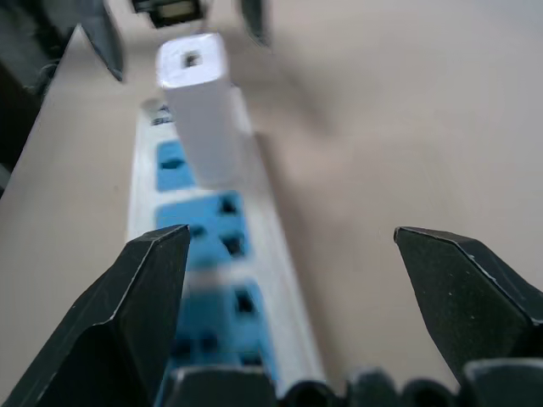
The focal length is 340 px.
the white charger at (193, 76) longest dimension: 5.9 cm
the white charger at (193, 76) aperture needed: 2.1 cm
